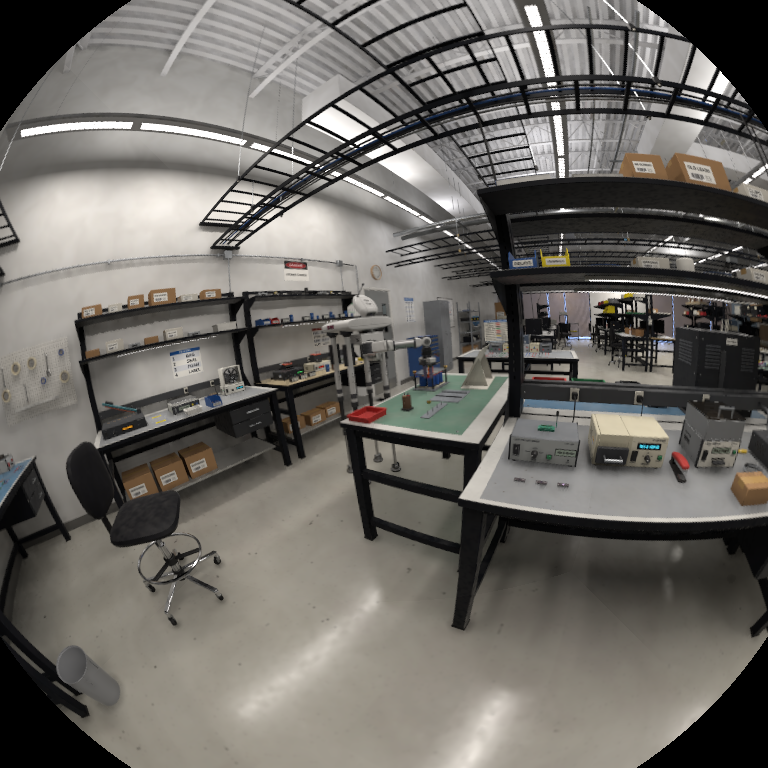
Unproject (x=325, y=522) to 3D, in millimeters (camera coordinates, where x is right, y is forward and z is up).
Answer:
(-428, 1824, -1014)

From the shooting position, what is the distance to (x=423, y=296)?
6676 millimetres

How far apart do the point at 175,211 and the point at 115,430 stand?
2.35 m

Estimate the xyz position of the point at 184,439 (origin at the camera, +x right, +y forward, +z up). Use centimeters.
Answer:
(-215.0, 240.7, -59.8)

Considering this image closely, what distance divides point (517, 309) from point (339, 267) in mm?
3745

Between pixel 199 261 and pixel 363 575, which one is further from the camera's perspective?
pixel 199 261

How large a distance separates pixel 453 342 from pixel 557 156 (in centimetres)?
636.0

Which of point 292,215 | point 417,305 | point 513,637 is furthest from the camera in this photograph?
point 417,305

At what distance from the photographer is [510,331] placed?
116.7 centimetres

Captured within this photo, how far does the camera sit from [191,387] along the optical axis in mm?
2418

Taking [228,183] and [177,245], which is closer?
[177,245]

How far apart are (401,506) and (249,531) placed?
3.867 ft

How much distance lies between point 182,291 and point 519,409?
125.94 inches

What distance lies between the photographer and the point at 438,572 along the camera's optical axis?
1.28 m

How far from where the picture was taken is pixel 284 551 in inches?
59.69

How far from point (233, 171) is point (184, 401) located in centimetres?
293.9

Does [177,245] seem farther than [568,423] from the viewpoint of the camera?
Yes

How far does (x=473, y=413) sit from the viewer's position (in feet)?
4.53

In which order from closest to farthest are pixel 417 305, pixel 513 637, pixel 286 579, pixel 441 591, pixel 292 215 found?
pixel 513 637, pixel 441 591, pixel 286 579, pixel 292 215, pixel 417 305

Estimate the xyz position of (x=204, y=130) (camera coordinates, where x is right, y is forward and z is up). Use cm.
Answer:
(-175.5, 146.5, 247.9)

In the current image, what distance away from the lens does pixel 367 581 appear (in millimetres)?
1270

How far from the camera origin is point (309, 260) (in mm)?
3680

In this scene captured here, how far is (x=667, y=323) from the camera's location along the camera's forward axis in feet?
28.54
